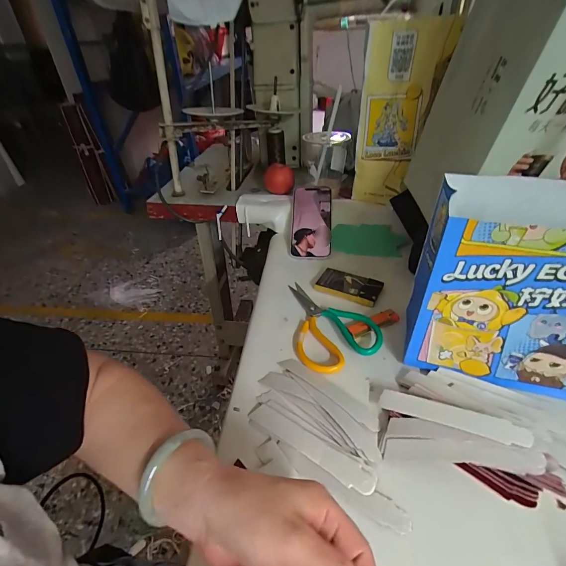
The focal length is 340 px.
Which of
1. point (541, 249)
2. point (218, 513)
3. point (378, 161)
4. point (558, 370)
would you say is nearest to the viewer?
point (218, 513)

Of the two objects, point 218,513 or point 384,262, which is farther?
point 384,262

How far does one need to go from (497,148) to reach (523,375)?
0.254m

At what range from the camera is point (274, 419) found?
15.11 inches

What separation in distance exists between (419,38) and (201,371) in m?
1.213

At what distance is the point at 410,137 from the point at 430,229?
22.3cm

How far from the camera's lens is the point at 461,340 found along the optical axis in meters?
0.386

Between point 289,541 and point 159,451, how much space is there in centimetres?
11.6

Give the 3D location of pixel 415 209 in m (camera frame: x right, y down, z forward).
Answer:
(0.232, -0.129, 0.595)

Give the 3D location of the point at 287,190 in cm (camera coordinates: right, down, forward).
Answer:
(1.0, -20.5, 74.7)

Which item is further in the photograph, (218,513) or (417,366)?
(417,366)

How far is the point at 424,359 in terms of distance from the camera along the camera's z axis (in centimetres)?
41.6

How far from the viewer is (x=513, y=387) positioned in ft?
1.290

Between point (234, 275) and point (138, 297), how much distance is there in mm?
504

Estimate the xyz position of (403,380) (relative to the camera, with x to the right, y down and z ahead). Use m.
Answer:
(0.145, 0.118, 0.407)

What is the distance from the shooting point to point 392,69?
0.496 m

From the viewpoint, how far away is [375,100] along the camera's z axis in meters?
0.536

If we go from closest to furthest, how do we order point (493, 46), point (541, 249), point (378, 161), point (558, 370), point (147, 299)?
point (541, 249), point (493, 46), point (558, 370), point (378, 161), point (147, 299)

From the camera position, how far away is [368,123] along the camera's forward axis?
1.792ft

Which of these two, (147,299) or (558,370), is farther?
(147,299)

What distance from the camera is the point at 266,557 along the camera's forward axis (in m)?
0.196

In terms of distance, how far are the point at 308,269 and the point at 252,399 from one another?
0.897 ft

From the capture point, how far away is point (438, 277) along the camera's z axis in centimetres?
34.2
